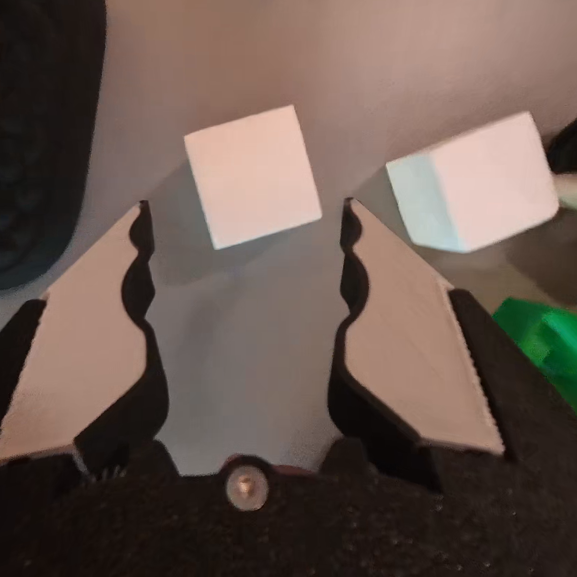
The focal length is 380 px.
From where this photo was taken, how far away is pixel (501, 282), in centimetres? 24.2
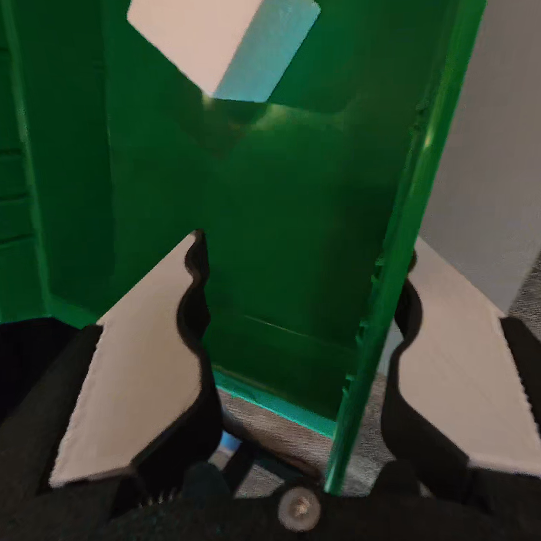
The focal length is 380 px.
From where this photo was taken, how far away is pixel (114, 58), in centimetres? 21.6
